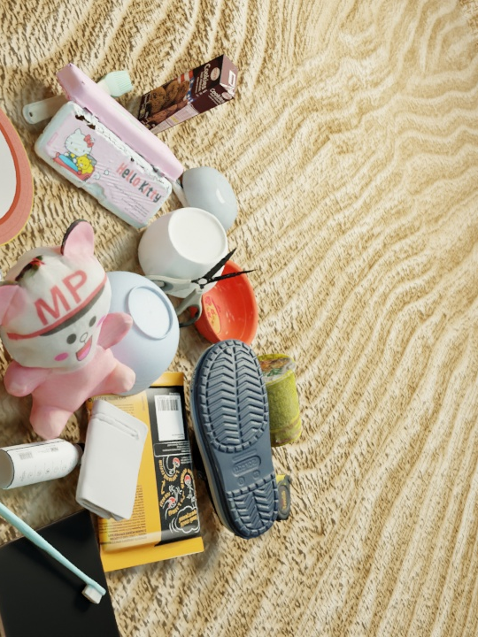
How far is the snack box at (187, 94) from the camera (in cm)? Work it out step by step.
Edges: (138, 119), (237, 71)
True size across the view ~ 14.6 cm
Apparent size = sqrt((237 - 138)**2 + (119 - 71)**2) = 110 px
Focal length ~ 810 px
Distance from the camera = focal length * true size / apparent size = 810 * 14.6 / 110 = 107.5 cm
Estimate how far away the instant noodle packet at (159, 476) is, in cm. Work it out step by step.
Edges: (162, 375), (182, 556)
True size across the view ~ 21.4 cm
Apparent size = sqrt((182 - 162)**2 + (556 - 375)**2) = 182 px
Distance from the camera = focal length * true size / apparent size = 810 * 21.4 / 182 = 95.2 cm
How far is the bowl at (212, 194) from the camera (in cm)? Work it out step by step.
Edges: (181, 175), (238, 210)
True size across the view ~ 9.5 cm
Apparent size = sqrt((238 - 181)**2 + (210 - 175)**2) = 67 px
Distance from the camera = focal length * true size / apparent size = 810 * 9.5 / 67 = 114.9 cm
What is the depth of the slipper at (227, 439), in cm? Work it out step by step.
Edges: (221, 341), (246, 538)
True size across the view ~ 25.5 cm
Apparent size = sqrt((246 - 221)**2 + (538 - 341)**2) = 199 px
Distance from the camera = focal length * true size / apparent size = 810 * 25.5 / 199 = 103.8 cm
